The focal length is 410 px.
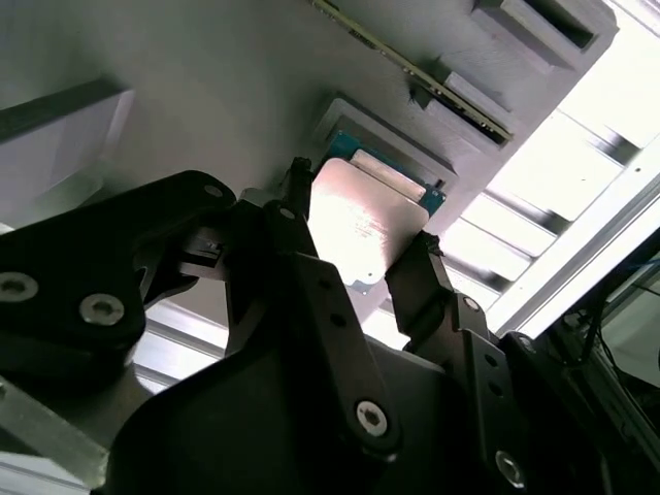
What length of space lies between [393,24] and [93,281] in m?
0.129

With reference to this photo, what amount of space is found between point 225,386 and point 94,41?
14.7cm

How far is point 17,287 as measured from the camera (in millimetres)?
60

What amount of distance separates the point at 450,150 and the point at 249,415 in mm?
136

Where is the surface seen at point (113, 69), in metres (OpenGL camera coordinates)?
(-0.082, 0.067, -0.154)

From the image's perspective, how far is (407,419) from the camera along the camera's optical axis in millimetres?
73

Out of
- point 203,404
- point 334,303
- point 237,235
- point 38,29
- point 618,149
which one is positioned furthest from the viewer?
point 618,149

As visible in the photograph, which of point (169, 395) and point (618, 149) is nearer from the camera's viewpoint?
point (169, 395)

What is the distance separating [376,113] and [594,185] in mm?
104

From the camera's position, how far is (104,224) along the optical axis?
7.9 centimetres

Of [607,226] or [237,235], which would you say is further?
[607,226]

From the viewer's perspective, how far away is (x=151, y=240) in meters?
0.083

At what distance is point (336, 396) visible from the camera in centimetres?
6.2

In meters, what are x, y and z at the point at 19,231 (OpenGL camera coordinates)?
(-0.053, 0.002, -0.069)

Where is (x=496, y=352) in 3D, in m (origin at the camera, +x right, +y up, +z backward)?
(0.041, -0.026, -0.099)

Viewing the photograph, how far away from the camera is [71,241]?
7.2 centimetres

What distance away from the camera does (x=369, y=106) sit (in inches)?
6.22

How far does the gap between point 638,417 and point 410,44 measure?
1.144 m

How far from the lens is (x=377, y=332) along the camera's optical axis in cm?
22.8

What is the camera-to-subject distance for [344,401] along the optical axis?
6.1 cm

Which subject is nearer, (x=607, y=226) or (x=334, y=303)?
(x=334, y=303)

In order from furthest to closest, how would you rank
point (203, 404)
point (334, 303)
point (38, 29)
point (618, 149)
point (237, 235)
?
point (618, 149) → point (38, 29) → point (237, 235) → point (334, 303) → point (203, 404)

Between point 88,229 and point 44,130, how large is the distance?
0.062 m
